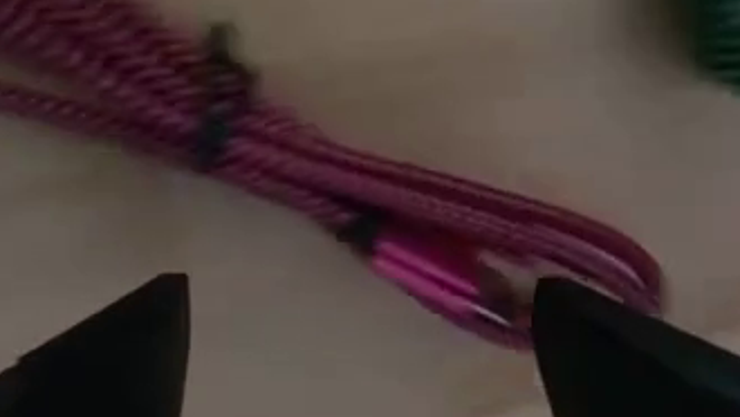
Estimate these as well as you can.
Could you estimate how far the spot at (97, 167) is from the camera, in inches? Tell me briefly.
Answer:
The spot at (97, 167) lies at roughly 4.4 in from the camera.
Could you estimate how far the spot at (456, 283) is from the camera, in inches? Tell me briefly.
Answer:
The spot at (456, 283) lies at roughly 4.8 in from the camera.
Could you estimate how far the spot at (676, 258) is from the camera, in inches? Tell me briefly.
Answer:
The spot at (676, 258) lies at roughly 6.0 in from the camera.
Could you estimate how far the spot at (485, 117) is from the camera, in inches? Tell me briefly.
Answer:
The spot at (485, 117) lies at roughly 5.0 in from the camera.
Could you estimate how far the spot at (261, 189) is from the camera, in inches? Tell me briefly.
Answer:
The spot at (261, 189) lies at roughly 4.5 in from the camera.
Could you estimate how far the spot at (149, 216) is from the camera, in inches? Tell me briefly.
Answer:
The spot at (149, 216) lies at roughly 4.7 in from the camera.
